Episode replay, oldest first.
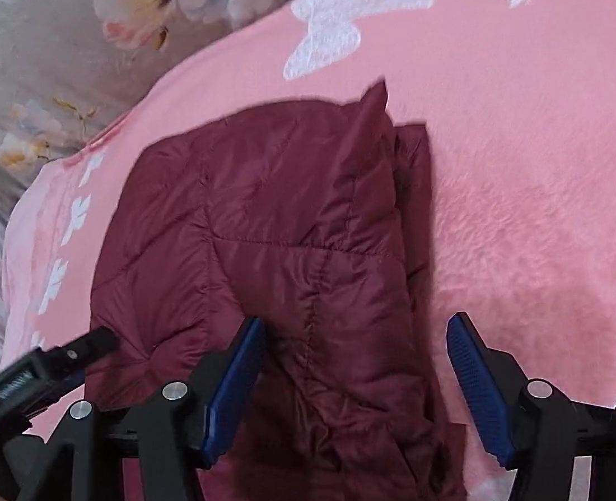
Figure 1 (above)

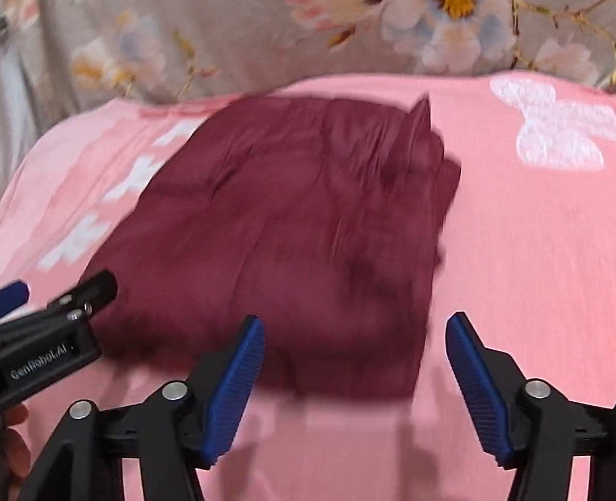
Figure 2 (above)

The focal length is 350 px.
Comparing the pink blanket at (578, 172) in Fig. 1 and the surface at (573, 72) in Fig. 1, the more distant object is the surface at (573, 72) in Fig. 1.
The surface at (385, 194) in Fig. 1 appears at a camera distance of 5.8 inches.
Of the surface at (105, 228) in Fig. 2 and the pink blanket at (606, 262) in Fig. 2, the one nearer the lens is the pink blanket at (606, 262) in Fig. 2.
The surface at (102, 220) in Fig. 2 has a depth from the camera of 16.2 inches.
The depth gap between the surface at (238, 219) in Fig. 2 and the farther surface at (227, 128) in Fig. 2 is 4.5 inches.
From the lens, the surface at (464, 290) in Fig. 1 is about 6.0 inches away.
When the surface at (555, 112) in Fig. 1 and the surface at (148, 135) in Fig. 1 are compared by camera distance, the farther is the surface at (148, 135) in Fig. 1.
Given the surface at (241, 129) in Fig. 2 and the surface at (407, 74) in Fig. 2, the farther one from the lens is the surface at (407, 74) in Fig. 2.
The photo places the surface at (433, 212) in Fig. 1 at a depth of 7.2 inches.
